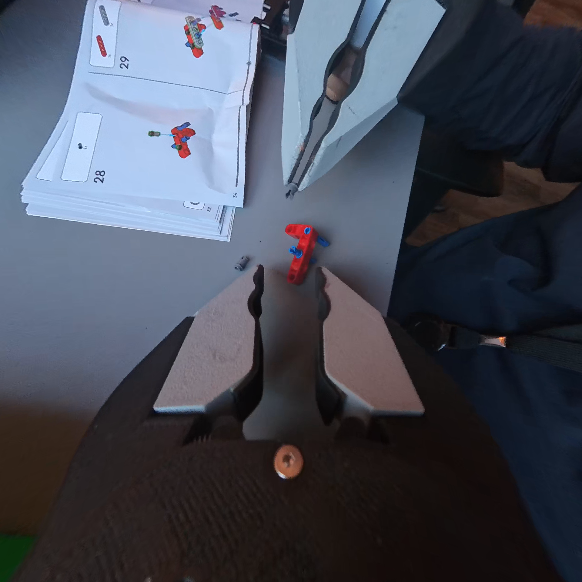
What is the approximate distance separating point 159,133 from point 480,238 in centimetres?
29.6

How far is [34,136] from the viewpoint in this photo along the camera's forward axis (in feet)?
0.569

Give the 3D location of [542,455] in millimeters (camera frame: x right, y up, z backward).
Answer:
(151, -98, -146)

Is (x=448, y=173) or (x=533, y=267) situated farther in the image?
(x=448, y=173)

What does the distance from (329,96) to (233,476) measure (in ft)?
0.868

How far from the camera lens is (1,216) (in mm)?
153

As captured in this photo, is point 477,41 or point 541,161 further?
point 541,161

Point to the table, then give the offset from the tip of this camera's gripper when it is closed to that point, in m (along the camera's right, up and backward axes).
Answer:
(126, 299), offset (-0.100, -0.020, 0.004)

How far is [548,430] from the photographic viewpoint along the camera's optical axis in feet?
0.484

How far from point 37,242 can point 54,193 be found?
0.037 metres

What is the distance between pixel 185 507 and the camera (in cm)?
4.4

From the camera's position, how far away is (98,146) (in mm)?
171

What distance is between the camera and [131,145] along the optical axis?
0.174 meters

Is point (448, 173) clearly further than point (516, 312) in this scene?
Yes

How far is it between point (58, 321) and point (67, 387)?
3.8cm

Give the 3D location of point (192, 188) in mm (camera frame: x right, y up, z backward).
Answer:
(-70, 73, -173)

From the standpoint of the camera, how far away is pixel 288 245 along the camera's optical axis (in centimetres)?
17.6

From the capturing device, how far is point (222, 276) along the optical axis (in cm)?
16.2
